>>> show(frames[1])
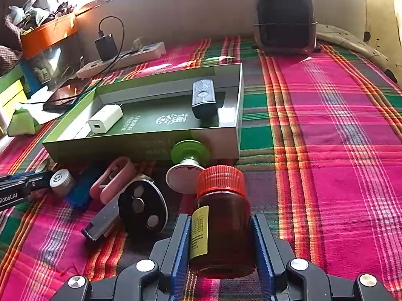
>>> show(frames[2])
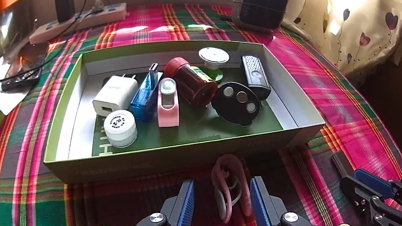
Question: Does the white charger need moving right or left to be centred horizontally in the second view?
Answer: right

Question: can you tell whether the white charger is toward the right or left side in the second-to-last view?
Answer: left

